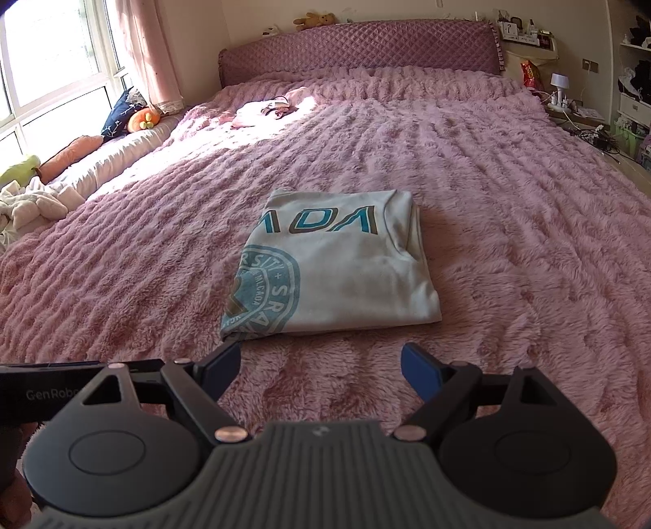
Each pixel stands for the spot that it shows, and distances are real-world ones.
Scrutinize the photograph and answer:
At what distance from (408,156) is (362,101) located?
0.862 meters

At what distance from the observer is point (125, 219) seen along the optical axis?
0.697m

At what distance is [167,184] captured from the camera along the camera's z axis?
0.823m

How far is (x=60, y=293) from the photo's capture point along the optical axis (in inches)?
19.48

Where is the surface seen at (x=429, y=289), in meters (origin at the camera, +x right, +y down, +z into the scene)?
(0.126, 0.016, 0.339)

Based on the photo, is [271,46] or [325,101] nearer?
[325,101]

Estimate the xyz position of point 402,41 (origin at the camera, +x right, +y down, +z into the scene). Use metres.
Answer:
(0.518, -1.488, 1.475)

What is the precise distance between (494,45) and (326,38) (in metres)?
1.115

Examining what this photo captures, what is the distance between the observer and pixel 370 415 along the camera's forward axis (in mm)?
268

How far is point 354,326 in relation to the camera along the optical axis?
33.3 cm

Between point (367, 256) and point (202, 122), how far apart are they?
1.425 meters

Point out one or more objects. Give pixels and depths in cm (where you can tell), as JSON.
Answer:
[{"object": "crumpled white cloth", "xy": [28, 203]}, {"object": "window", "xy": [44, 68]}, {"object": "quilted purple headboard", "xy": [358, 52], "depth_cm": 158.2}, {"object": "small pale garment", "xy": [265, 110], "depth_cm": 129.7}, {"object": "white T-shirt", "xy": [337, 276], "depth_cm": 37.5}]

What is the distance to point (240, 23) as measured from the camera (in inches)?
67.34

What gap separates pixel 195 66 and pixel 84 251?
1625 millimetres

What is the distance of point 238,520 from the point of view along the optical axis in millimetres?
35

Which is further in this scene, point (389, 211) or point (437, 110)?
point (437, 110)

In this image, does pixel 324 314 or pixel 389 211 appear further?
pixel 389 211

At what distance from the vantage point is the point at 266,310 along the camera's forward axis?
35.6 centimetres
